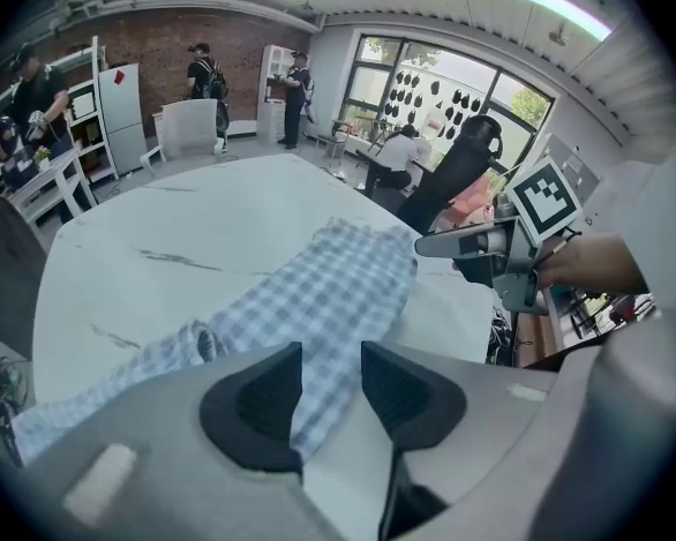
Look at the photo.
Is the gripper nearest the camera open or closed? The gripper is open, with a gap between its two black fingers.
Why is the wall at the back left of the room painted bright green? The wall at the back left is not bright green; it is reddish-brown brick.
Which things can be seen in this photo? The photo shows a checkered cloth item, a white table, gripper jaws, a black-and-white square marker, several people, a chair, shelves and large windows.
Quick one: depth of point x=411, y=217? Approx. 821 mm.
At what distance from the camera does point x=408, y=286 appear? Approx. 260 mm.
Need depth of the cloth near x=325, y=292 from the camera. Approx. 219 mm.
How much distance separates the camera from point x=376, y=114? Approx. 2640 mm.
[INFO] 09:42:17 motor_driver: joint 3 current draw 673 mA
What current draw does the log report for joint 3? 673 mA
